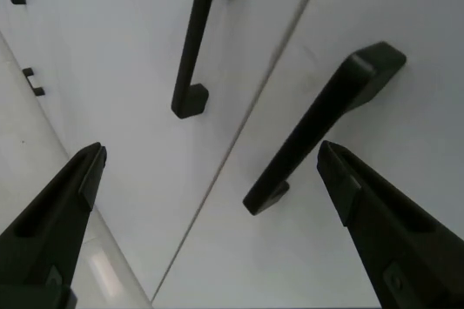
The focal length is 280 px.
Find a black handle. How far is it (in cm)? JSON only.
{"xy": [365, 72], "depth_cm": 8.9}
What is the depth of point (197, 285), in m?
0.330
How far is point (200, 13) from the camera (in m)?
0.141
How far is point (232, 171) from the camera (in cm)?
19.7
